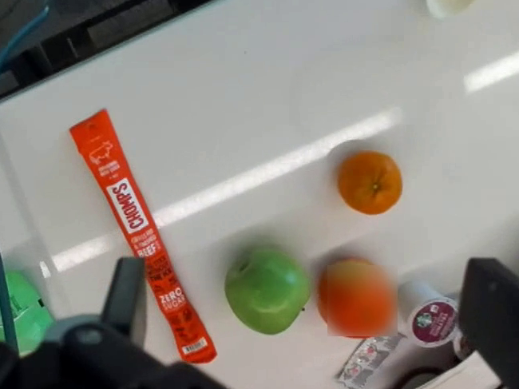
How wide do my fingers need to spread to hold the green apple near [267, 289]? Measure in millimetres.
Best guess: 71 mm.
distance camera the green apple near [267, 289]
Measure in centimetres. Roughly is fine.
Approximately 48 cm.
